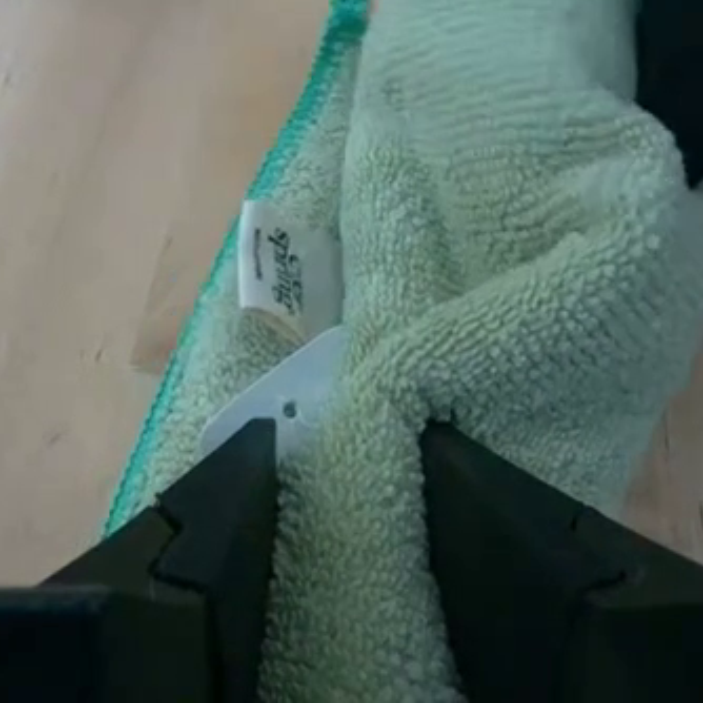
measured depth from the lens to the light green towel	0.117 meters
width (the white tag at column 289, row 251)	0.018 meters
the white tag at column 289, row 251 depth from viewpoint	0.118 meters
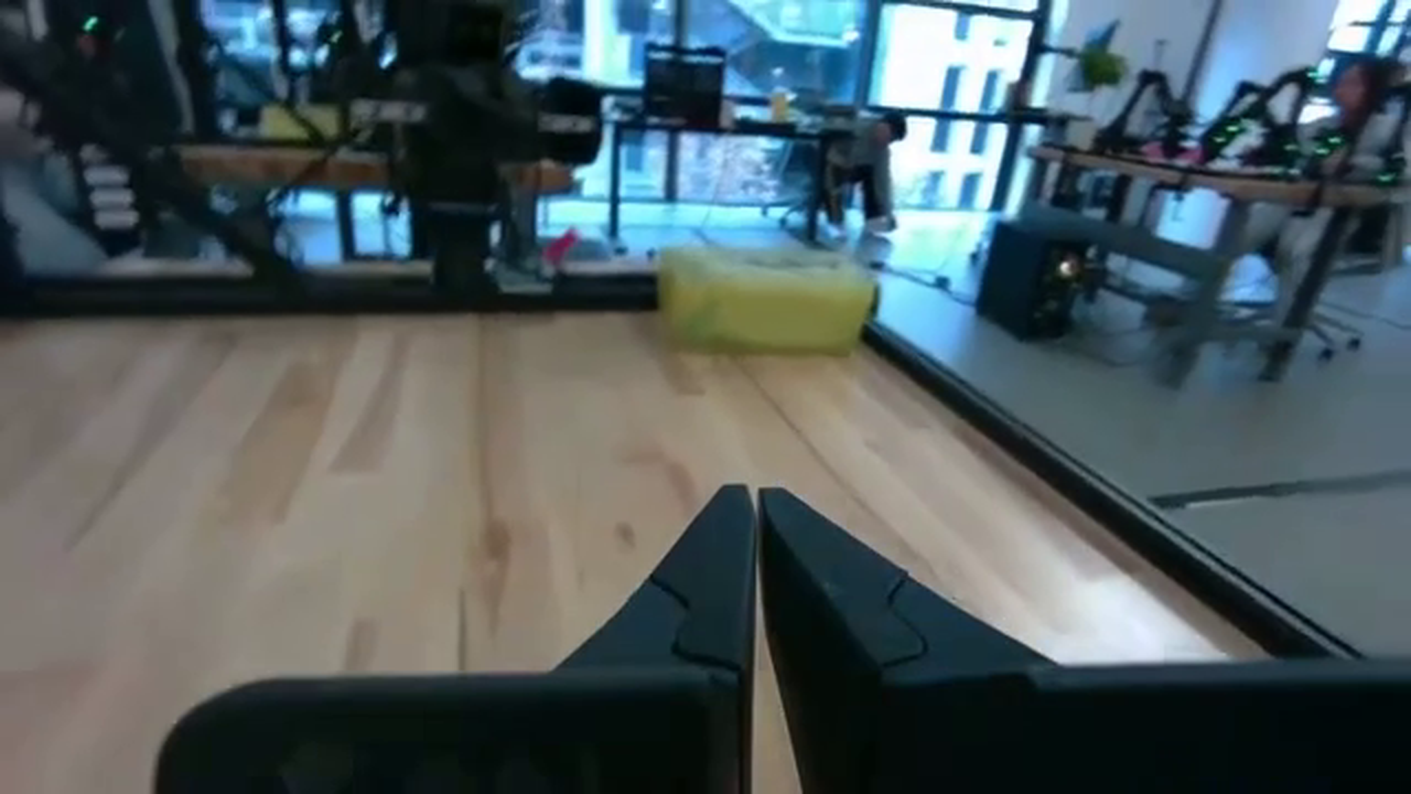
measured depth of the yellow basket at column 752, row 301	0.615 meters
